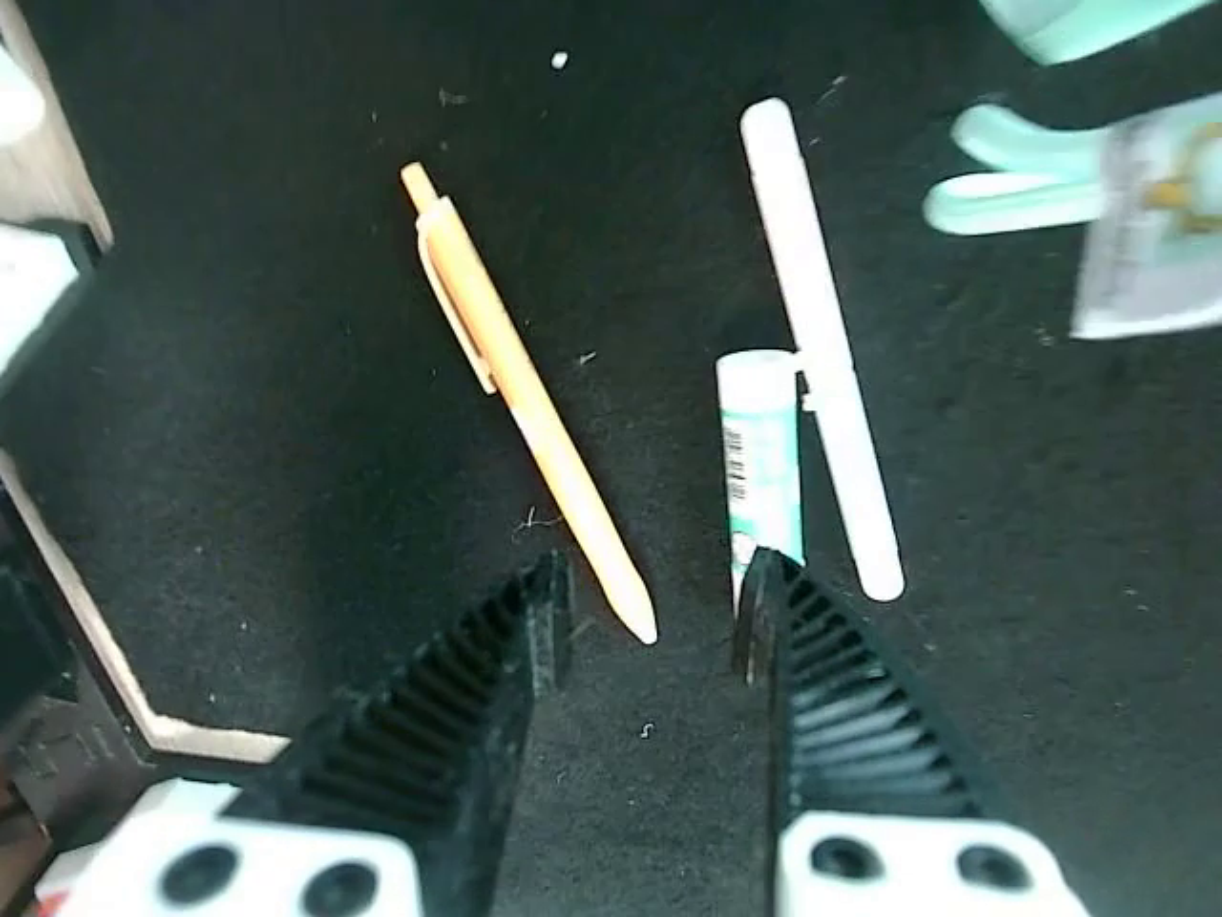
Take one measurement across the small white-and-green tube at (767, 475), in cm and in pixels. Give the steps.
True span ≈ 2.1 cm
Opposite edges: (726, 479), (798, 473)
Apparent span = √((798 − 726)² + (479 − 473)²) = 72 px
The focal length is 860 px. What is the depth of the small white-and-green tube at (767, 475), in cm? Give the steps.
Depth = focal length × true span / apparent span = 860 × 2.1 / 72 = 25.1 cm
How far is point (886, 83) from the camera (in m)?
0.232
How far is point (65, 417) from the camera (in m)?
0.229
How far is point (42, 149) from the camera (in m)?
0.212
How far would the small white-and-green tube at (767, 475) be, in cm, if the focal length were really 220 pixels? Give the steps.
Depth = focal length × true span / apparent span = 220 × 2.1 / 72 = 6.4 cm
